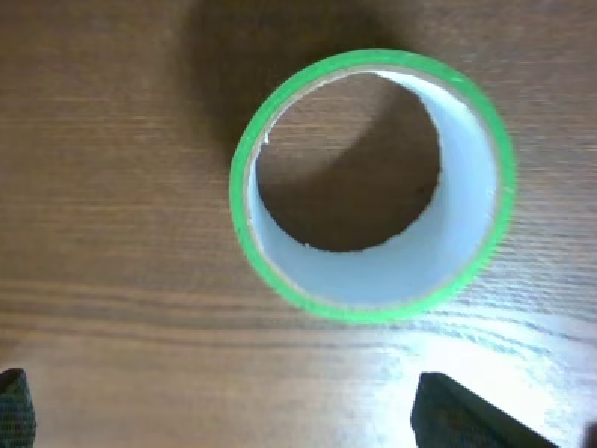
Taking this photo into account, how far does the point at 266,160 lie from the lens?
0.676ft

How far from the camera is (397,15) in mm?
192

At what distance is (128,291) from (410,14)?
0.168m

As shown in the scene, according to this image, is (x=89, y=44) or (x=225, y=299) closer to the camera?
(x=89, y=44)

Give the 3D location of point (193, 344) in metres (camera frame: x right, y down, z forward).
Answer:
(-0.051, 0.058, 0.231)

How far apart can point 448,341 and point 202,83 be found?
0.521 ft

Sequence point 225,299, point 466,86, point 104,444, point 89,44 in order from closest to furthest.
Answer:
point 466,86 < point 89,44 < point 225,299 < point 104,444

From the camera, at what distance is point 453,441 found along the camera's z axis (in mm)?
85

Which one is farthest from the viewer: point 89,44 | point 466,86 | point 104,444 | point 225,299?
point 104,444

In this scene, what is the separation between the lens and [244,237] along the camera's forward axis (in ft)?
0.537

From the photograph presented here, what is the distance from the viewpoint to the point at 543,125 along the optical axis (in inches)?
8.18

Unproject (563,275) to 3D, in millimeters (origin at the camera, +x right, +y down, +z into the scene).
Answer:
(112, 22, 228)

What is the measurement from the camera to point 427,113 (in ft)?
0.665

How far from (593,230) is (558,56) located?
0.241ft

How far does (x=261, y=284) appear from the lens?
0.732 ft

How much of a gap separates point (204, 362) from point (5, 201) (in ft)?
0.394

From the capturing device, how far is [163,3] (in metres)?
0.185

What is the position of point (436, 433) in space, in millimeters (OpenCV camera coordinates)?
(24, 37, 91)

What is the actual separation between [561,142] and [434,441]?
0.160 m

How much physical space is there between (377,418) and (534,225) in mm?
115

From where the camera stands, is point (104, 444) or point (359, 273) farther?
point (104, 444)

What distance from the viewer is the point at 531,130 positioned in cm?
20.8
